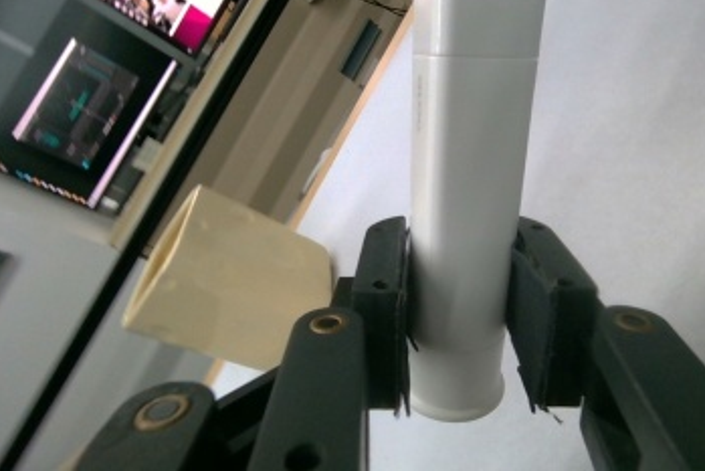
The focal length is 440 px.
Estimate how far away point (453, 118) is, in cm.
8.1
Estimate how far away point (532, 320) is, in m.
0.08
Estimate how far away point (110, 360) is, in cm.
125.7
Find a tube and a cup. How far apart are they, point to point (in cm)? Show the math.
Tube: pixel (471, 189), depth ≈ 8.4 cm
Cup: pixel (233, 279), depth ≈ 25.9 cm
Difference across the image ≈ 12.3 cm
Depth difference = 25.9 - 8.4 = 17.5 cm
Straight-line distance = √(difference across the image² + depth difference²) = √(12.3² + 17.5²) = 21.4 cm
